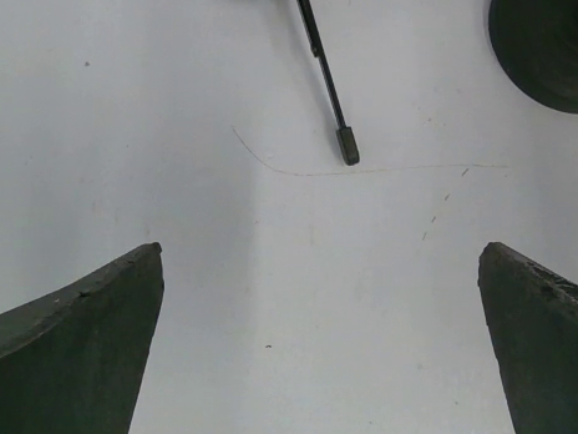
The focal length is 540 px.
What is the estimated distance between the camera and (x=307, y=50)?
31.7 cm

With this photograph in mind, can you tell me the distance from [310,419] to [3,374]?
0.786 feet

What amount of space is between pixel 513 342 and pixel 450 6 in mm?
261

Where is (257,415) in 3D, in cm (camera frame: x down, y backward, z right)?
(10.7, -29.7, -1.7)

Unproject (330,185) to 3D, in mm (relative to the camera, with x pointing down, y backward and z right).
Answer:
(-19, -309, 25)

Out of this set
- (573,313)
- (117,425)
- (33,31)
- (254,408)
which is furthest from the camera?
(33,31)

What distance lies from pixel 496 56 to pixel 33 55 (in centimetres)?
27.6

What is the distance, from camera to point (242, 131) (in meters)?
0.312

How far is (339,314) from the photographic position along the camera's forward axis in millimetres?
302

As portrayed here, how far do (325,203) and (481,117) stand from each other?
10.8cm

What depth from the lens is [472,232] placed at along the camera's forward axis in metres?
0.306

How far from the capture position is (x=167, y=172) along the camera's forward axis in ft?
1.015

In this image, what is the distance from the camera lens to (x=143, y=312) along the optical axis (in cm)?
13.7

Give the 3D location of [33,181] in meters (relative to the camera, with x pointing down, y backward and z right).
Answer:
(-0.020, -0.309, -0.143)

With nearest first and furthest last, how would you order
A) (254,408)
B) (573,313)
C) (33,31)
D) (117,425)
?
1. (573,313)
2. (117,425)
3. (254,408)
4. (33,31)

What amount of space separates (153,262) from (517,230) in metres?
0.235

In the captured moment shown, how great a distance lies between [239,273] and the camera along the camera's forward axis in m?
0.304

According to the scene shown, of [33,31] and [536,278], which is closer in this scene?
[536,278]

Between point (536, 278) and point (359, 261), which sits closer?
point (536, 278)

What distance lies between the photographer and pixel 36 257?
305 mm

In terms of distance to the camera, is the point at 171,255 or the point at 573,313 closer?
the point at 573,313

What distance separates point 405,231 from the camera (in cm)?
30.6

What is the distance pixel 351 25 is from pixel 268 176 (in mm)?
106
